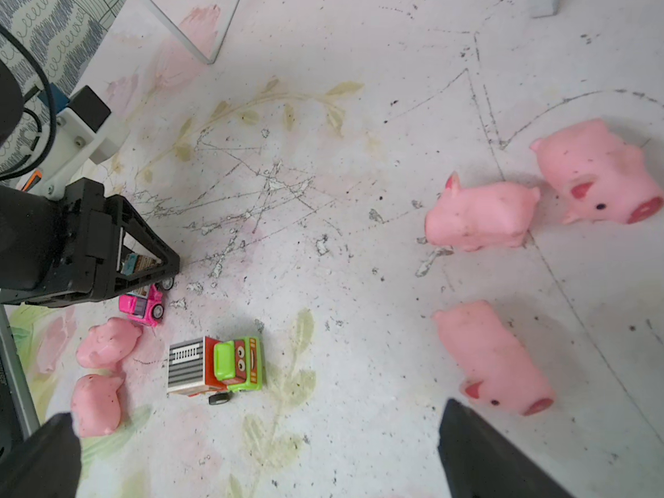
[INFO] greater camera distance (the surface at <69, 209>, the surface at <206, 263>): surface at <206, 263>
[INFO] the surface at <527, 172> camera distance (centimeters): 22
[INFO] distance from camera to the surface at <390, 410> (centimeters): 21
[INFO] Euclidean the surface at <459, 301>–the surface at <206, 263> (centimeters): 18
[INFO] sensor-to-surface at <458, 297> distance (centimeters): 21
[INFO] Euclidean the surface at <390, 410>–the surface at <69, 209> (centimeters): 21
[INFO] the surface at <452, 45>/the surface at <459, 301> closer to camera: surface at <459, 301>
